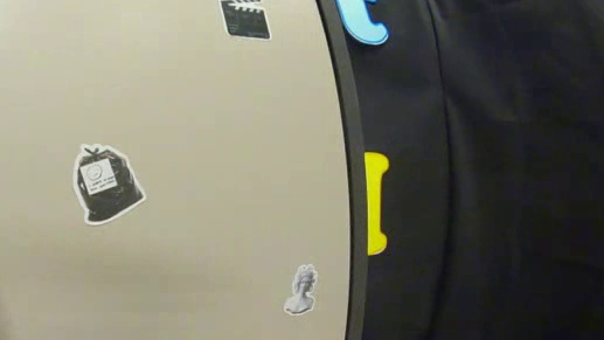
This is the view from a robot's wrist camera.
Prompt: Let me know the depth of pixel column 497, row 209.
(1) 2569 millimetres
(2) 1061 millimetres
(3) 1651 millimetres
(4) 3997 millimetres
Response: 2

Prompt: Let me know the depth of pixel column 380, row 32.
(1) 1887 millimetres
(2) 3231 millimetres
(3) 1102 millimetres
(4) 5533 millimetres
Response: 3

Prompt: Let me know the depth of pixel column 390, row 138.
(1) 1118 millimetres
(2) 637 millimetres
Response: 1

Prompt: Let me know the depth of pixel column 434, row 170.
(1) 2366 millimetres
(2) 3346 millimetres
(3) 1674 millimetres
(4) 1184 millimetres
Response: 4

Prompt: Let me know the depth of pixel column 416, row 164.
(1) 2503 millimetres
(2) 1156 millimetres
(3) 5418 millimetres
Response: 2

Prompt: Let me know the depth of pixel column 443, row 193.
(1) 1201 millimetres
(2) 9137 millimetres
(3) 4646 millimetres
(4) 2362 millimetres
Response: 1

